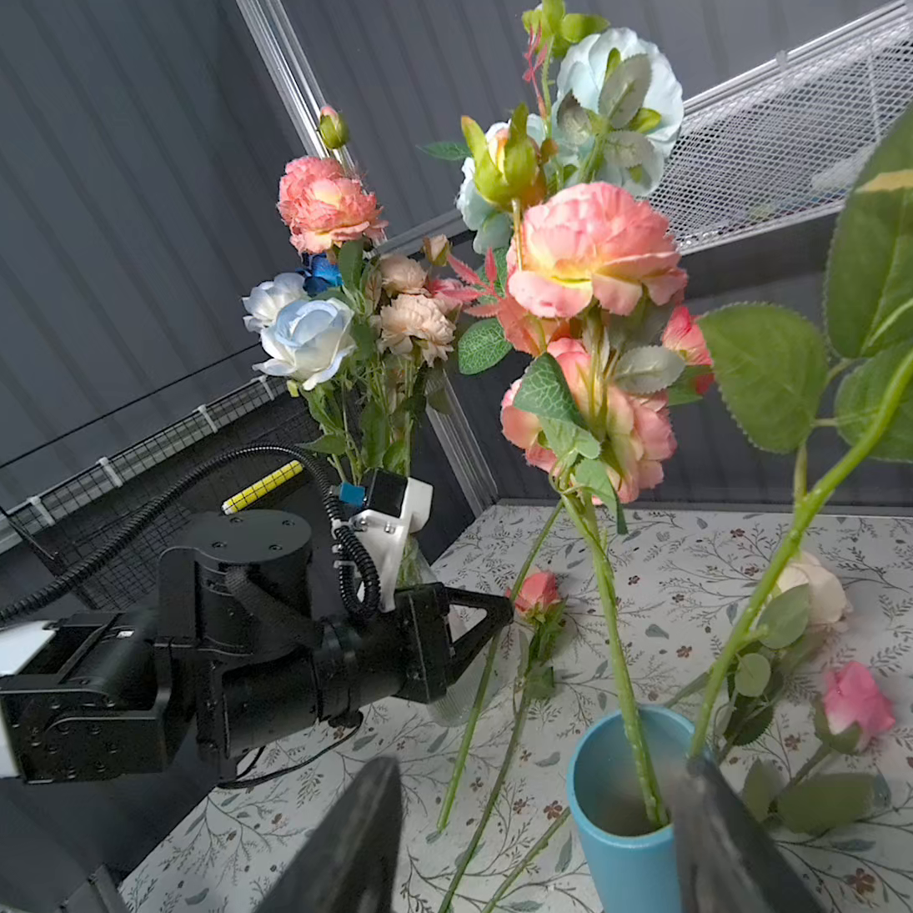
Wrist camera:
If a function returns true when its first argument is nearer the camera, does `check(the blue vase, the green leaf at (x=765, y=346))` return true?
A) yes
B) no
B
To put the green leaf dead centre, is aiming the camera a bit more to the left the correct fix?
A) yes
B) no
B
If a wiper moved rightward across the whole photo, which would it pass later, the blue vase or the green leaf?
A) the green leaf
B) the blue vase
A
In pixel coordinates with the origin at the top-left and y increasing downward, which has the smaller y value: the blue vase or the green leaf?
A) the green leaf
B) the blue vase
A
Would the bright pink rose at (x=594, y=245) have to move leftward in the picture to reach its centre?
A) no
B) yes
B
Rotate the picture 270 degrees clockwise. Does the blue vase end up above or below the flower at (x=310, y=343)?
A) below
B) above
B
